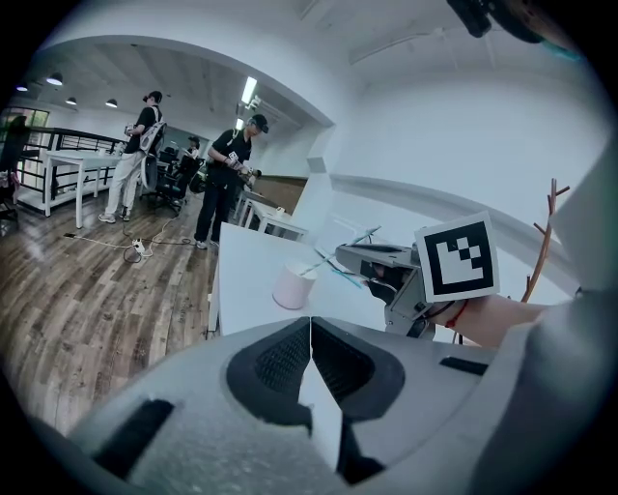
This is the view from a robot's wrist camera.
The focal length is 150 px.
which is nearer, pixel [195, 220] or pixel [188, 308]
Answer:
Pixel [188, 308]
Hey, which is nearer the camera, pixel [414, 167] or pixel [197, 167]?
Answer:
Pixel [414, 167]
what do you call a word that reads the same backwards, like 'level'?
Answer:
a palindrome
Which is the closer of the two, pixel [281, 318] or pixel [412, 152]?
Answer:
Pixel [281, 318]
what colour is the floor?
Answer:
The floor is brown wood-look planks with some grey in it.
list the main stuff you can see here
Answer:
cup, grippers, marker, tables, people, office chair, cables, bare branch
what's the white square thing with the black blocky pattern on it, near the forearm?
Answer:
a fiducial marker
Give me the range from the camera to the cup at [293, 287].
Answer:
Roughly 29.6 cm
